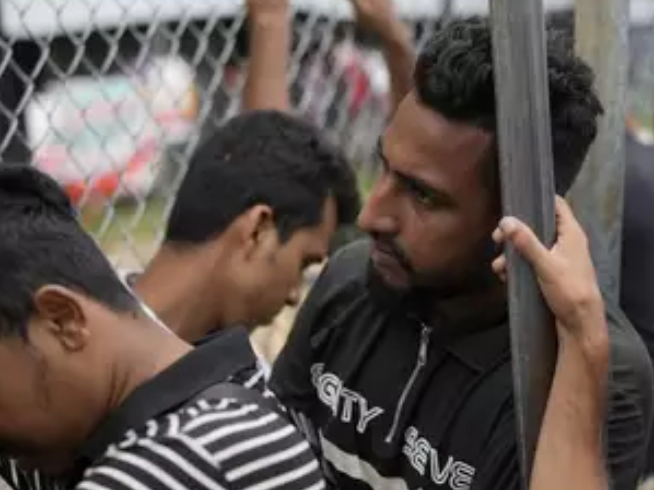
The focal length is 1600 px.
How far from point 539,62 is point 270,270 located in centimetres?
127

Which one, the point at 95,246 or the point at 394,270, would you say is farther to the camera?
the point at 394,270

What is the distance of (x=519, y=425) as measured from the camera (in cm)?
239

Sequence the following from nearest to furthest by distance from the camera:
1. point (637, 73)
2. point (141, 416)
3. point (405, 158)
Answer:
point (141, 416) → point (405, 158) → point (637, 73)

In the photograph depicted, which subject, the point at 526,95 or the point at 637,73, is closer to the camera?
the point at 526,95

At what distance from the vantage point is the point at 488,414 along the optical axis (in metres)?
2.53

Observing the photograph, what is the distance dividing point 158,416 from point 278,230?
1.45 m

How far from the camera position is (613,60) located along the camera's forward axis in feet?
9.72

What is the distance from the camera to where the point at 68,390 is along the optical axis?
2121 millimetres

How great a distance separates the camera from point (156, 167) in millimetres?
4971

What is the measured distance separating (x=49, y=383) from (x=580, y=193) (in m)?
1.26

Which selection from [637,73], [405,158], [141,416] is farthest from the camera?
[637,73]

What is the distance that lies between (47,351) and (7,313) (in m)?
0.07

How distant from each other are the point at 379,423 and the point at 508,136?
605 mm

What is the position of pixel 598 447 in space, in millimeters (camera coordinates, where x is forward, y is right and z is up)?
(2309, 394, -294)

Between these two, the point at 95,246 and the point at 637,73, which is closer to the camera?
the point at 95,246

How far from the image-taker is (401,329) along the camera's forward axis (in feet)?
9.08

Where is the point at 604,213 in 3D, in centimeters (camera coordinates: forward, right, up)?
(299, 52, 6)

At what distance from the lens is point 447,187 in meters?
2.58

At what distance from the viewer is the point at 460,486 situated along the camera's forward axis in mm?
2512

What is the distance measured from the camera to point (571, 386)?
90.7 inches

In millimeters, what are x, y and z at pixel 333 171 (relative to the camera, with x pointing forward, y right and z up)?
(3636, 15, 166)

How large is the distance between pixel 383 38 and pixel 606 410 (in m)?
2.39
